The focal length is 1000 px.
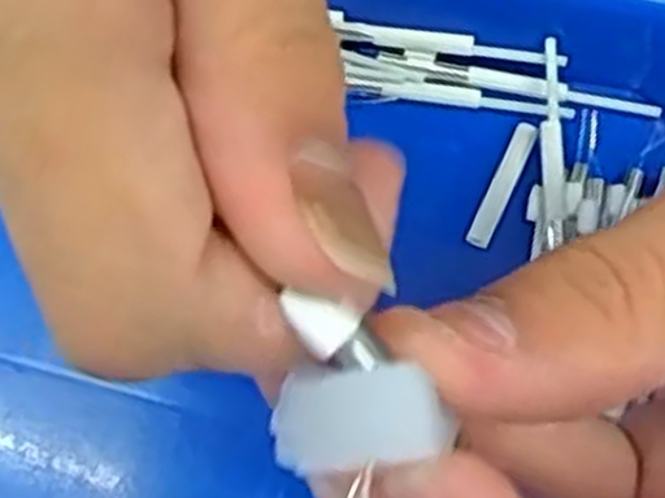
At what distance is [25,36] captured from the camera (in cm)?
10.0

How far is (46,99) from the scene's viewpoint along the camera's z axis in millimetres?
101

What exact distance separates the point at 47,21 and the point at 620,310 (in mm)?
73

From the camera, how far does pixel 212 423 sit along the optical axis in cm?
23.6

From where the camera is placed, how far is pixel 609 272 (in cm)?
12.5

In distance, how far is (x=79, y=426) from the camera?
23.2cm

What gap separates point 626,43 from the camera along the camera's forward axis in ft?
0.832

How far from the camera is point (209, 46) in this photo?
0.364 feet

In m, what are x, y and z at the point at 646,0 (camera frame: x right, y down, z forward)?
(0.075, -0.060, 0.246)

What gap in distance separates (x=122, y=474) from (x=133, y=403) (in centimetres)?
1.6

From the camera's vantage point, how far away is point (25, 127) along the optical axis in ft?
0.331

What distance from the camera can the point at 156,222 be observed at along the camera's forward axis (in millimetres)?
103

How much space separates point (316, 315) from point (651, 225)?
0.046 metres

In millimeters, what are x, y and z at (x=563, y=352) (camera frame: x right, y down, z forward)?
(26, 11, 120)

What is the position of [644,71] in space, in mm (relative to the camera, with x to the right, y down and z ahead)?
(76, -44, 254)
